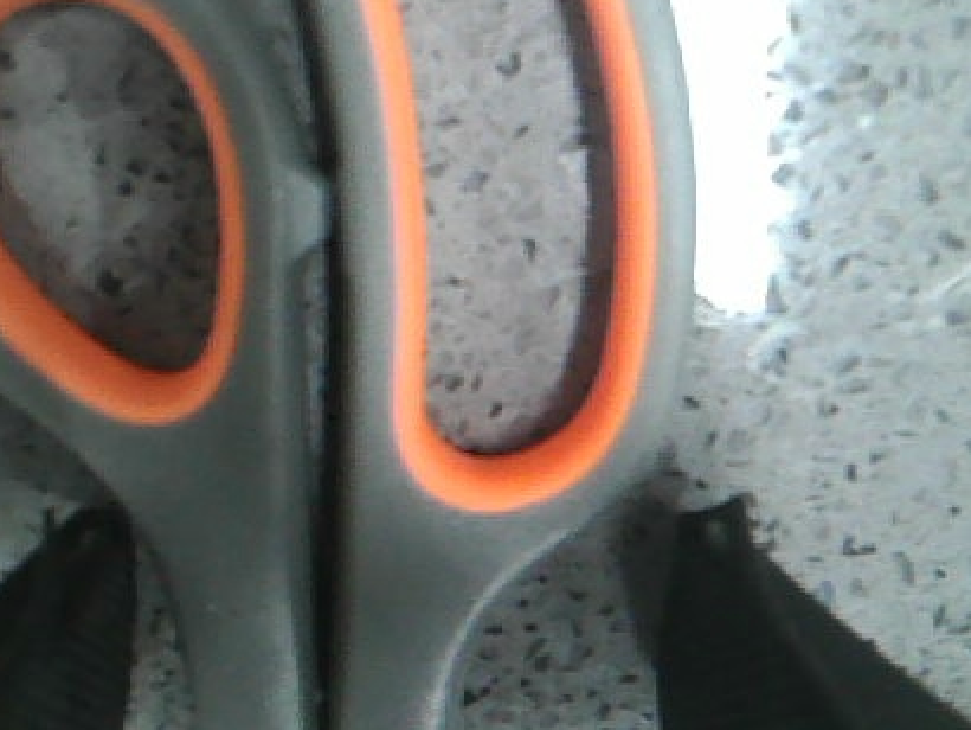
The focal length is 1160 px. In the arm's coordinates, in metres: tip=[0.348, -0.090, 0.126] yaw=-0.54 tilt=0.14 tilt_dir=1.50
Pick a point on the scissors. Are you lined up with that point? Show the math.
Scissors: pixel (320, 660)
Spot straight below the gripper: (405, 596)
Error right in the picture ≈ -0.008 m
Error up in the picture ≈ -0.010 m
Picture right, in the arm's axes = (cos(yaw), sin(yaw)) = (cos(-0.54), sin(-0.54)) = (0.858, -0.514)
Picture up, in the arm's axes = (-sin(yaw), cos(yaw)) = (0.514, 0.858)
Move = error right · picture right + error up · picture up = -0.008 · (0.858, -0.514) + (-0.010) · (0.514, 0.858) = (-0.012, -0.004) m
Target = tip + move = (0.348, -0.090) + (-0.012, -0.004) = (0.336, -0.094) m
Length of the move = √((-0.012)² + (-0.004)²) = 0.013 m
Lined up (within 0.02 m)? 0.013 < 0.02, so yes
